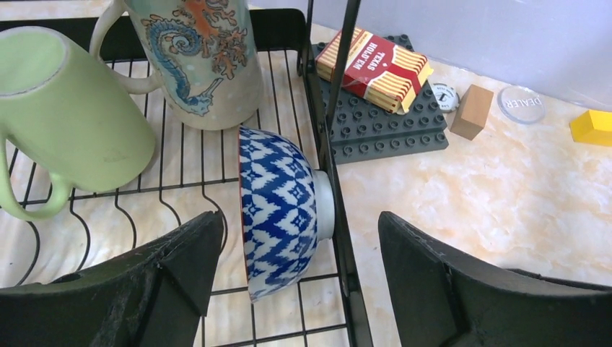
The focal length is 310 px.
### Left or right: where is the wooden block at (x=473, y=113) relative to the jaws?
right

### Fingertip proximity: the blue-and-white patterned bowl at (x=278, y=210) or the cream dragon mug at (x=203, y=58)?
the blue-and-white patterned bowl

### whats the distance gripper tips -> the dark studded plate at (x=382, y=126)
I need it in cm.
about 18.2 cm

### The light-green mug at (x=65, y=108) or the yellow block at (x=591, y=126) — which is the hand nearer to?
the light-green mug

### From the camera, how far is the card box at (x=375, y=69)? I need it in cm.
about 30.1 cm

